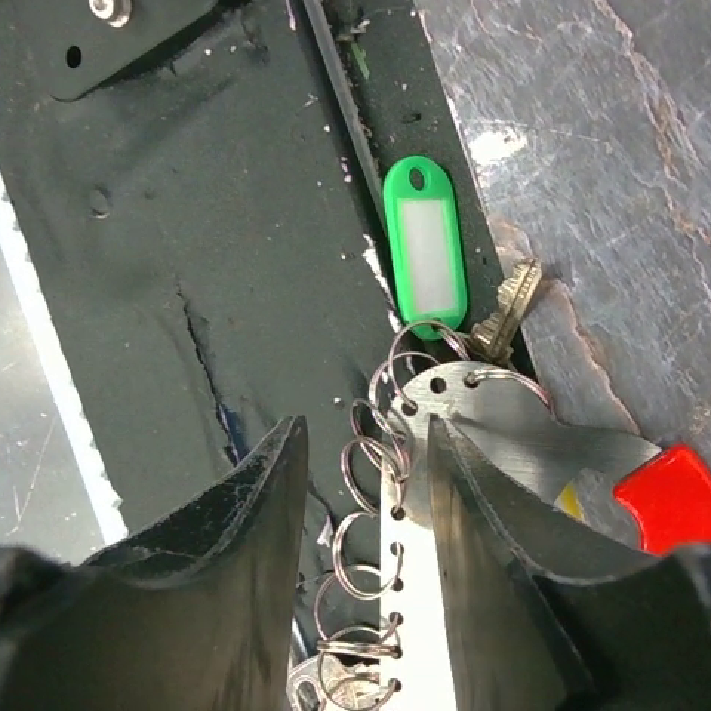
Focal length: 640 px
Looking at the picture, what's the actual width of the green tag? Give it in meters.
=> About 0.018 metres, judging by the image.
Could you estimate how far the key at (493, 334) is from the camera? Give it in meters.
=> Looks like 0.158 metres.
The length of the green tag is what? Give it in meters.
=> Somewhere around 0.042 metres.
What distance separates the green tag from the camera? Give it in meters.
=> Estimated at 0.162 metres.
